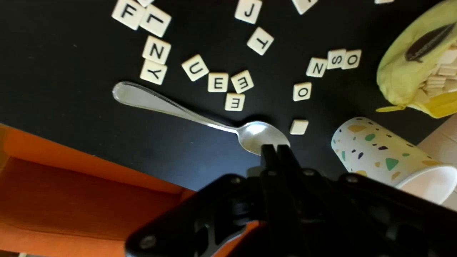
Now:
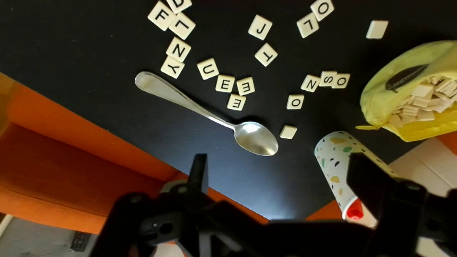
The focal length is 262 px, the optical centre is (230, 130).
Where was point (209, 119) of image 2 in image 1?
[206, 126]
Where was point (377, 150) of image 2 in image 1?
[401, 132]
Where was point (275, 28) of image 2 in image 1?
[266, 8]
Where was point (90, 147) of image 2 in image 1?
[94, 170]
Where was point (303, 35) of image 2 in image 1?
[301, 11]
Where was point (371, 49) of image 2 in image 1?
[382, 16]
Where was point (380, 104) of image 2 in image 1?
[403, 79]
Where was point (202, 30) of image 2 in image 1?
[181, 23]
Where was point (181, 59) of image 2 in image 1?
[162, 61]
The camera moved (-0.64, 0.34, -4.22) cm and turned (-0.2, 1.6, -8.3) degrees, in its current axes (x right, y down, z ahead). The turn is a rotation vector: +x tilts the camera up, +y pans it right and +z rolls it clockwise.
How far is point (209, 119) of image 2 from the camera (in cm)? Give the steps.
Match in image 1: (206, 126)
Lens distortion: small
Without the rotation = (206, 126) rotated by (0.2, -1.6, 8.3) degrees = (200, 121)
Disparity in x = 200 - 209 = -9 px, too small to triangulate
Estimated depth ≈ 32.8 cm
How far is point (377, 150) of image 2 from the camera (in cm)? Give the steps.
Match in image 1: (401, 132)
Lens distortion: small
Without the rotation = (401, 132) rotated by (0.2, -1.6, 8.3) degrees = (389, 155)
Disparity in x = 389 - 377 = 12 px
Pixels from centre = 389 - 230 = 159 px
Depth = (focal length * move right - pixels from centre * move ahead) / disparity = (262 * (-0.64) - 159 * (-4.22)) / 12 = (-167.68 - (-670.98)) / 12 = 503.3 / 12 = 41.9 cm
